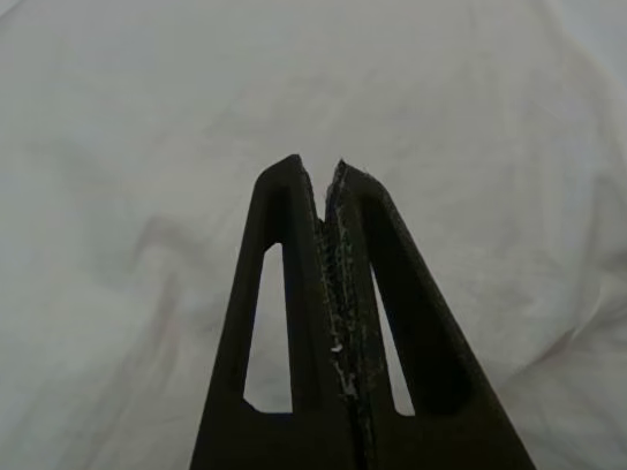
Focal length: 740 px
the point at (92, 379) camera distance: 25.2 centimeters
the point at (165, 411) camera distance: 25.4 centimeters
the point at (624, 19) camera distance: 33.8 centimeters
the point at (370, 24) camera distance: 28.7 centimeters
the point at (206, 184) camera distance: 25.7 centimeters
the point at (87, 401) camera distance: 25.1 centimeters
